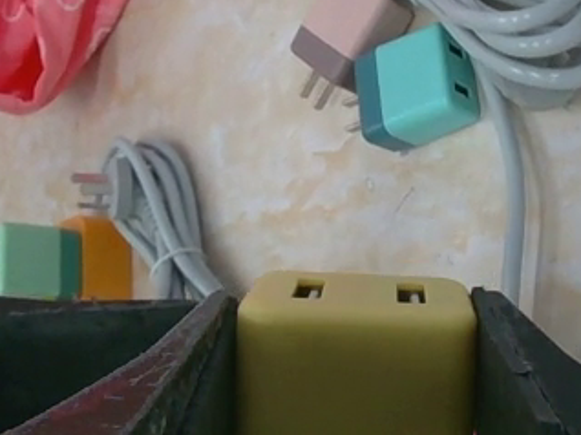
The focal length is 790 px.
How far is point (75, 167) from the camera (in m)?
0.53
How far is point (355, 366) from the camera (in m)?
0.12
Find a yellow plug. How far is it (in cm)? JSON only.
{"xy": [355, 344], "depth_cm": 12.4}
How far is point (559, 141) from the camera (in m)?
0.30
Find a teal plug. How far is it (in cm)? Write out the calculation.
Location: (415, 75)
Edge pixels: (393, 40), (433, 140)
Size in the image = √((433 - 393)² + (140 - 40)²) = 108 px
Actual size ≈ 4.5 cm
Depth = focal length · actual size / size in the image = 790 · 4.5 / 108 = 32.9 cm
